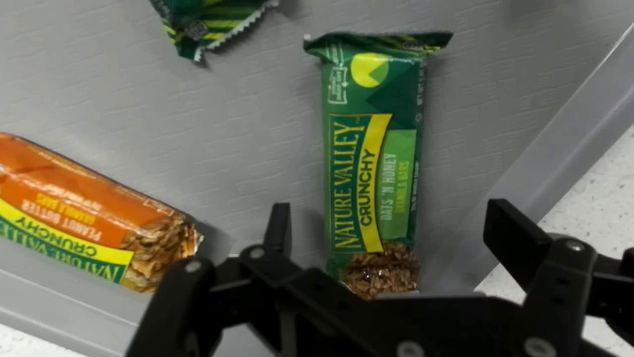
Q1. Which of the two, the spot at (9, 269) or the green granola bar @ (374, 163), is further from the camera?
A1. I think the spot at (9, 269).

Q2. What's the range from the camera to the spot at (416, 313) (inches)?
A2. The depth is 3.5 inches.

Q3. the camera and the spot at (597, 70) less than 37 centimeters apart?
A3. yes

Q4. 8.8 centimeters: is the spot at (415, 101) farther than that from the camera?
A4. yes

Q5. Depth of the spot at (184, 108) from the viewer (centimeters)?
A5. Around 16.6 centimeters.

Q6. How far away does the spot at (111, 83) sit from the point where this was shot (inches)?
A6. About 6.4 inches.

